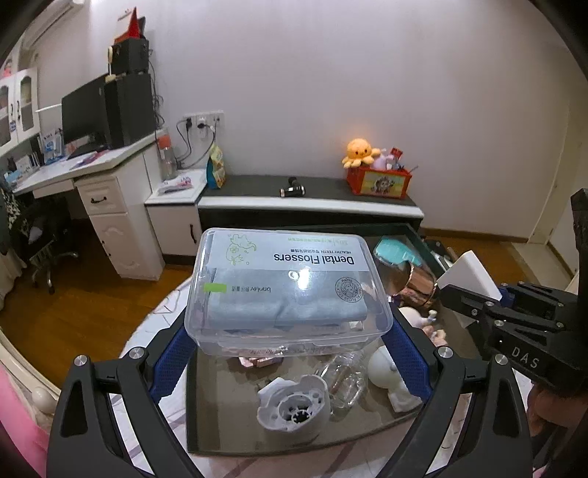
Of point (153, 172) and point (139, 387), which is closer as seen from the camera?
point (139, 387)

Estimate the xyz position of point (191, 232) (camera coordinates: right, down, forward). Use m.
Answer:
(-0.501, -0.047, 1.097)

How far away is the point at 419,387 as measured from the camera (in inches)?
2.40

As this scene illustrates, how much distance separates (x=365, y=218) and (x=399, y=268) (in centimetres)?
86.0

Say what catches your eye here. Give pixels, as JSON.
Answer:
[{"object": "clear floss box", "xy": [289, 291]}]

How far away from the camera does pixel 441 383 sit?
5.1 centimetres

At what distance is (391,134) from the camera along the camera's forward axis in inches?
44.79

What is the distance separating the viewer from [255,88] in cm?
98.6

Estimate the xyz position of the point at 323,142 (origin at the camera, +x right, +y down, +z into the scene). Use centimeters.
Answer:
(20.0, -56.2, 118.8)

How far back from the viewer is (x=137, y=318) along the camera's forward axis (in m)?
0.920

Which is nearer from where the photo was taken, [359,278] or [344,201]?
[359,278]

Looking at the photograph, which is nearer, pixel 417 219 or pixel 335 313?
pixel 335 313

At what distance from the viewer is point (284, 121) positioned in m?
1.110

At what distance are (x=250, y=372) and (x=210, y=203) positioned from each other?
3.128 ft

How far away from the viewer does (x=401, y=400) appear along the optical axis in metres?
0.136

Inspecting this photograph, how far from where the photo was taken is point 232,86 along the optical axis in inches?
38.36

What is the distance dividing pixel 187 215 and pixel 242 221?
0.280 meters

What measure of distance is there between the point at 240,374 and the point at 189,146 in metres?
1.305
